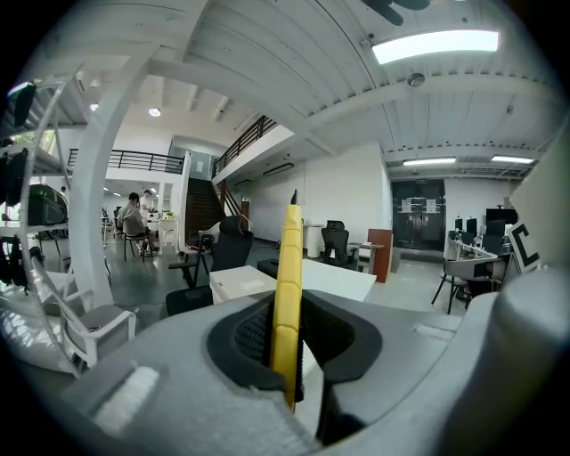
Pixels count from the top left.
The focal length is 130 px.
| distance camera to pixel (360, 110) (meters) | 1.58 |
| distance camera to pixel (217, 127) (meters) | 5.72 |
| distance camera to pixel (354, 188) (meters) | 2.62 |
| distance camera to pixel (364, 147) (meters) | 2.41 |
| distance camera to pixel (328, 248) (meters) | 2.39 |
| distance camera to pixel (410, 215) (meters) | 3.62 |
